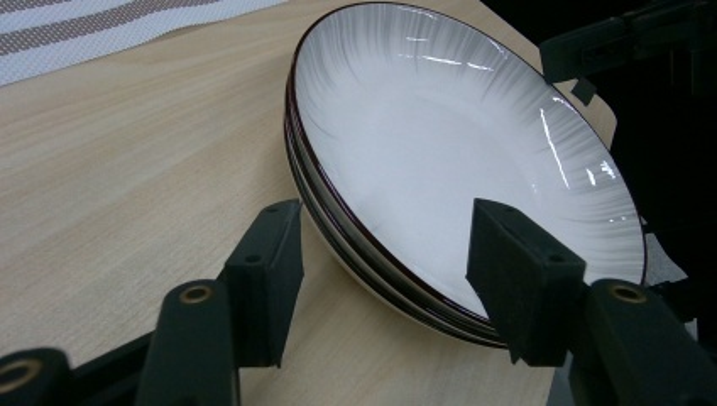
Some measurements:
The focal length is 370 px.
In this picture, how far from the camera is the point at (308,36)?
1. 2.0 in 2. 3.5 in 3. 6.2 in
3
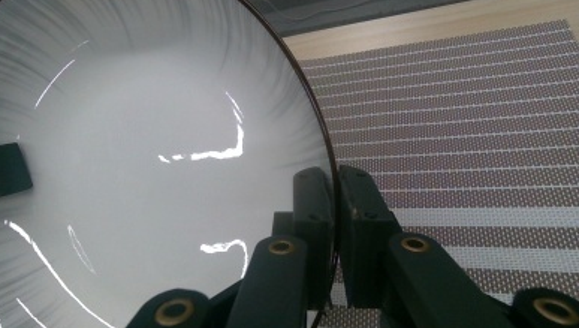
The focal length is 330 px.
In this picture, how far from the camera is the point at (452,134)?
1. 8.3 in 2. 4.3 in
1
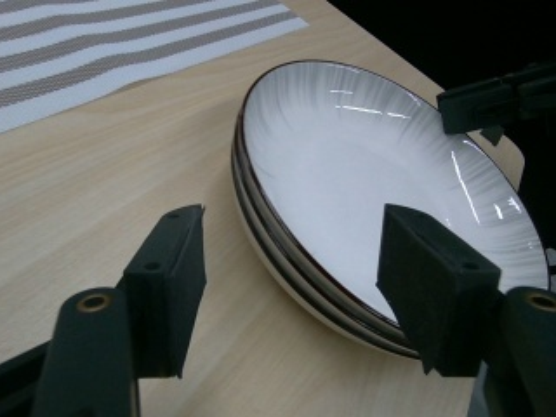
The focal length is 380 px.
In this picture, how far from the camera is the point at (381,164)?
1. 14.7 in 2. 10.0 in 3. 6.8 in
2
